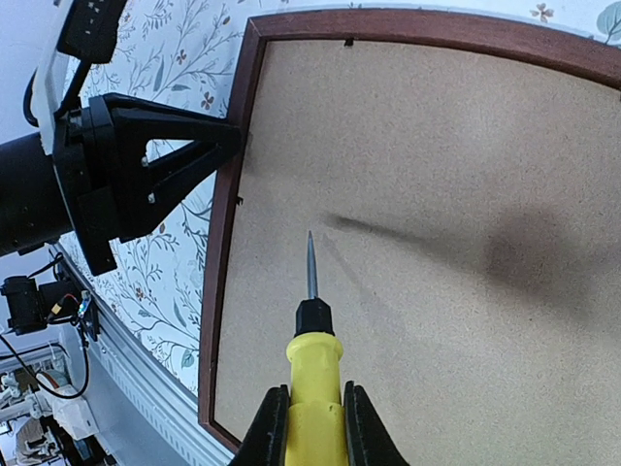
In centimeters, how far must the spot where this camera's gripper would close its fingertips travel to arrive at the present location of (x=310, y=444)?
2.2

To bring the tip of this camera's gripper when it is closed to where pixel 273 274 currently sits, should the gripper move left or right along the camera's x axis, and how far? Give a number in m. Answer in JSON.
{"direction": "left", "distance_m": 0.025}

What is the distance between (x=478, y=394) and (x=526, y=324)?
43mm

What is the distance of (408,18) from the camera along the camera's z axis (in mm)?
129

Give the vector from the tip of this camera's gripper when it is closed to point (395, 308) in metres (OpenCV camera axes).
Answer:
(0.039, -0.015, 0.063)

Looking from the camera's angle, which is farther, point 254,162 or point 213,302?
point 213,302

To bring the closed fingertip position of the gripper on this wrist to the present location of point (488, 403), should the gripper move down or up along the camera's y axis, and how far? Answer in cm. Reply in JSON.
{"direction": "down", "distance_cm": 3.3}

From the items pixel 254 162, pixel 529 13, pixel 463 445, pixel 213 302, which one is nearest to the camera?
pixel 529 13

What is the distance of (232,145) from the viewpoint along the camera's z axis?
0.181 meters

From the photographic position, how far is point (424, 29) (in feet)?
0.413

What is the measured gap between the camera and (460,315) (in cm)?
13.9

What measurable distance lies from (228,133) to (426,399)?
179mm

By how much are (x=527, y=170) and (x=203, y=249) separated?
0.716 feet

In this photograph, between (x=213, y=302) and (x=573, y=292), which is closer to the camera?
(x=573, y=292)

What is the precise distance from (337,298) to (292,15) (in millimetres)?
162

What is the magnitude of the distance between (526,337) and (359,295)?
0.086 metres

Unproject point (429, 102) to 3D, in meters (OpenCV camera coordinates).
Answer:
(0.053, -0.058, 0.135)

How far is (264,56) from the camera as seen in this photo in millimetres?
183

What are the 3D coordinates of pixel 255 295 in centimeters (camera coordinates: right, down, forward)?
(-3.6, 4.1, 20.7)

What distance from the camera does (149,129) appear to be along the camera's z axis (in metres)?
0.135

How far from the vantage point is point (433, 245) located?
0.469 feet

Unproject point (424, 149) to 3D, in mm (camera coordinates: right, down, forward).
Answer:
(50, -37, 140)

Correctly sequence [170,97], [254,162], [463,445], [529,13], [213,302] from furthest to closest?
[170,97] > [213,302] > [254,162] > [463,445] > [529,13]

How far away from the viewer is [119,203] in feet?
0.451

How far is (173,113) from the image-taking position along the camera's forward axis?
0.174 metres

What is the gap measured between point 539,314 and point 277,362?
0.157m

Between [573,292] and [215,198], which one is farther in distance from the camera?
[215,198]
